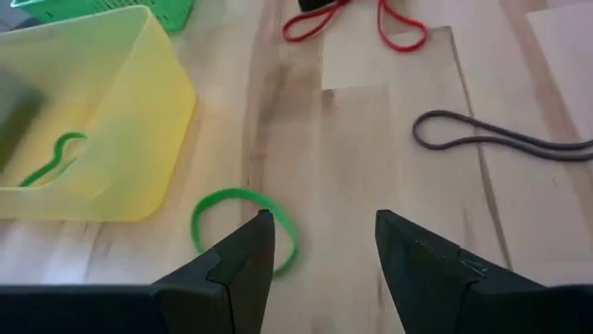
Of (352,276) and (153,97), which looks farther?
(153,97)

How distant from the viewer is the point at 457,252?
7.2 centimetres

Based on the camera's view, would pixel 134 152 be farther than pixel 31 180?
No

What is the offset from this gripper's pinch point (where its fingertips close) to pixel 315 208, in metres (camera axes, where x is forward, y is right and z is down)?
(0.054, -0.001, 0.002)

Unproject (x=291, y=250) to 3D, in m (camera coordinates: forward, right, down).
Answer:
(0.156, -0.004, 0.042)

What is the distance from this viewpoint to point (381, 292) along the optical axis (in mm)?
136

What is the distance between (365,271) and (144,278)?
12.4cm

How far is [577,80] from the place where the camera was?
159mm

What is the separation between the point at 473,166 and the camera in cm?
15.2

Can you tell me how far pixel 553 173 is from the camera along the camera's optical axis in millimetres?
141

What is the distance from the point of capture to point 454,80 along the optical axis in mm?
179

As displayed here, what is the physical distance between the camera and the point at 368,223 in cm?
15.3

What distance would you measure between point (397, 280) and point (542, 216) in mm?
94

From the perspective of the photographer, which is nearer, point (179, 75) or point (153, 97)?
point (153, 97)

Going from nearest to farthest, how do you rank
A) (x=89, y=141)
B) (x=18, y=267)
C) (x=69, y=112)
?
(x=89, y=141)
(x=18, y=267)
(x=69, y=112)

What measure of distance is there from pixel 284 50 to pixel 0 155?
25.0cm

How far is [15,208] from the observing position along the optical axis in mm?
175

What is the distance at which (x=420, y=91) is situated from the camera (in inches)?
7.15

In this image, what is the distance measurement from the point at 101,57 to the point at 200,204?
14.3cm

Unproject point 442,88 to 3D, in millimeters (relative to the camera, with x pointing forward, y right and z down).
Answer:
(179, 86, -49)

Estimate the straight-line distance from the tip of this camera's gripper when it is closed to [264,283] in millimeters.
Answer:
33

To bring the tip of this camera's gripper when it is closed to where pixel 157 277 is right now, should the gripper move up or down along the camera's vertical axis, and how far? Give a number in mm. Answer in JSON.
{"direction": "down", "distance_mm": 42}

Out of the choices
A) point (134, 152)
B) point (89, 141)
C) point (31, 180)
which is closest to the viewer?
point (89, 141)

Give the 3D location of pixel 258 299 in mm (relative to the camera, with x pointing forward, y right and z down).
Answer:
(82, -11, 36)

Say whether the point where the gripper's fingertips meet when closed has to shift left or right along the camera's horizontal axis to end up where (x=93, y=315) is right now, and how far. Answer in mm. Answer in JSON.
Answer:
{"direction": "left", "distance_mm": 35}

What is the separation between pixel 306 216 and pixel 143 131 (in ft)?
0.34

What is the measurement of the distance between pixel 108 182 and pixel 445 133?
178 millimetres
